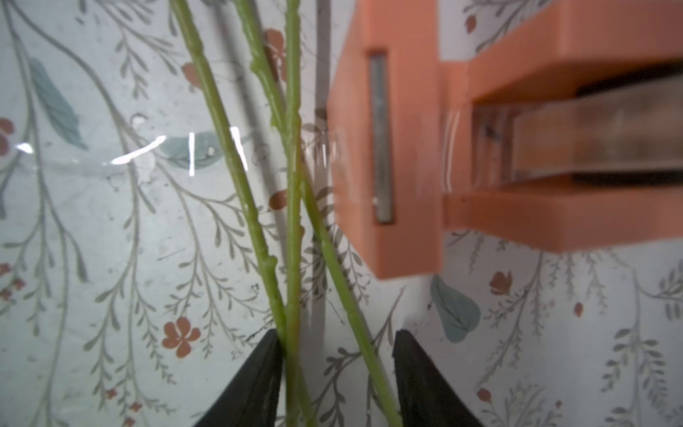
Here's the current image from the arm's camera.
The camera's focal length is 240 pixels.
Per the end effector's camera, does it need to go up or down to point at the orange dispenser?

up

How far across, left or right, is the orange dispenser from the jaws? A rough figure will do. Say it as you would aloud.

right by one centimetre

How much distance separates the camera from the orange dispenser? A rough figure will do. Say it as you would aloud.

four centimetres

